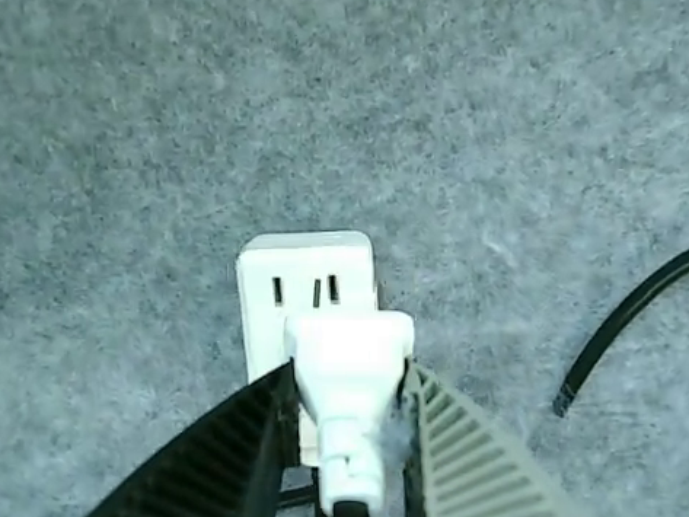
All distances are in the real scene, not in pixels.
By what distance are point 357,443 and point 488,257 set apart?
0.214ft

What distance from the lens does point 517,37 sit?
150 millimetres

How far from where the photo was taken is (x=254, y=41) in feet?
0.500

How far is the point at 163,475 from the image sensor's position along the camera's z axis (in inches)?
3.69

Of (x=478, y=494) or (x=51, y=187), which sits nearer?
(x=478, y=494)

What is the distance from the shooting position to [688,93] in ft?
0.495

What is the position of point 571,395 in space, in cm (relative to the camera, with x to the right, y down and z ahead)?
(5.8, 3.5, 16.6)

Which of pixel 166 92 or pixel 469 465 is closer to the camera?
pixel 469 465

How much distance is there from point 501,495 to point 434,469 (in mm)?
11

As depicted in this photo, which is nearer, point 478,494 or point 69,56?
point 478,494

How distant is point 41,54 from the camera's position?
0.155 m

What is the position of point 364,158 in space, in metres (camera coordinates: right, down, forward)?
(0.005, -0.024, 0.157)

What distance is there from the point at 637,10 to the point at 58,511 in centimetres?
19.2

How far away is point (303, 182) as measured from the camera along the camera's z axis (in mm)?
159

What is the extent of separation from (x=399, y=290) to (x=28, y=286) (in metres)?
0.093

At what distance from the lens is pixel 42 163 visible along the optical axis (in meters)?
0.160

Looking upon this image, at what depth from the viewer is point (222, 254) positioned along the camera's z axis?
163 mm
